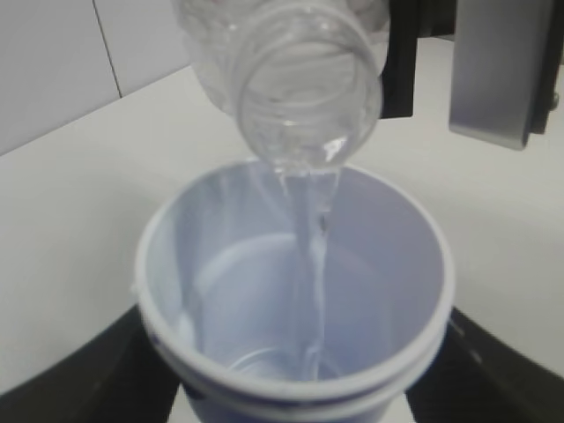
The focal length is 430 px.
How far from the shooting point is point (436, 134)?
1.482ft

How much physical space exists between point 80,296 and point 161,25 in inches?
14.06

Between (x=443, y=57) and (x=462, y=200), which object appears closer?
(x=462, y=200)

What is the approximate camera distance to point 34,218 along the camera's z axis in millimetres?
358

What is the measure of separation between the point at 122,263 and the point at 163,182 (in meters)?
0.10

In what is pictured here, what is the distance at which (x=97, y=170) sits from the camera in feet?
1.33

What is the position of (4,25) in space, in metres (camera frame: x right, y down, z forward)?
(-0.246, -0.152, 0.388)

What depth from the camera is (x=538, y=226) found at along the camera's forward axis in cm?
34.9

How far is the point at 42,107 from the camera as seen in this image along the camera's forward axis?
17.49 inches

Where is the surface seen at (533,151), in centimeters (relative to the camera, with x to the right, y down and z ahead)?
(24.6, -4.5, 42.7)

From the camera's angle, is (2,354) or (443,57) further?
(443,57)

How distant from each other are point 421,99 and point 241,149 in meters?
0.23

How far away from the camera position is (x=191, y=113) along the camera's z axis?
488 millimetres

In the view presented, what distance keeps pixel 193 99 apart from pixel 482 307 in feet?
1.23

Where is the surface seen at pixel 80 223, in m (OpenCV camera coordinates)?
(-0.162, 0.021, 0.352)

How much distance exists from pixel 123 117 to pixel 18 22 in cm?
12.7

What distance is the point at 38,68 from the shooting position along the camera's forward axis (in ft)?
1.40

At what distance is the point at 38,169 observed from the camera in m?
0.41

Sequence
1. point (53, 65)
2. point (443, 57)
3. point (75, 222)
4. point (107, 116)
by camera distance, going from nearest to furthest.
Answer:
point (75, 222) → point (53, 65) → point (107, 116) → point (443, 57)

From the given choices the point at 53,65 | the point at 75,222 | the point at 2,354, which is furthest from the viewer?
the point at 53,65

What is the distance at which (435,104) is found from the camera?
0.50m

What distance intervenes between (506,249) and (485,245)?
0.59 inches
